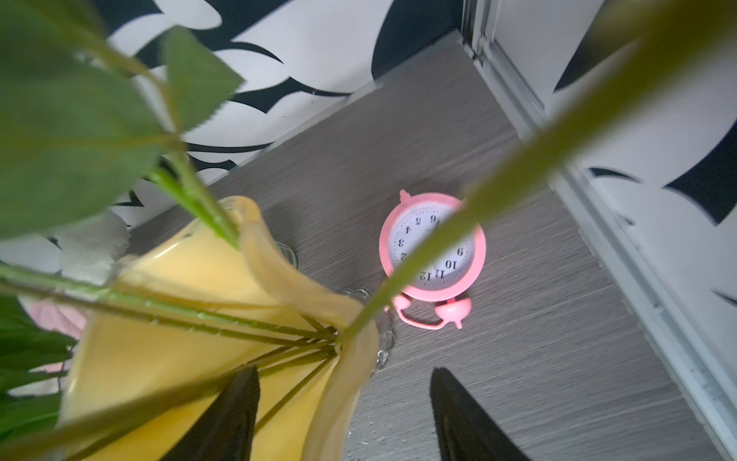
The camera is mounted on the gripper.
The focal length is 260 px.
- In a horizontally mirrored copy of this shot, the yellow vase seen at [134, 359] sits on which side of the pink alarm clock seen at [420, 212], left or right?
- right
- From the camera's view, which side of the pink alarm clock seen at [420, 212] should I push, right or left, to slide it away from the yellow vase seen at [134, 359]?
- left
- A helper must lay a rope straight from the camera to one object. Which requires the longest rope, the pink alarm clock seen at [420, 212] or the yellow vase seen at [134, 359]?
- the pink alarm clock
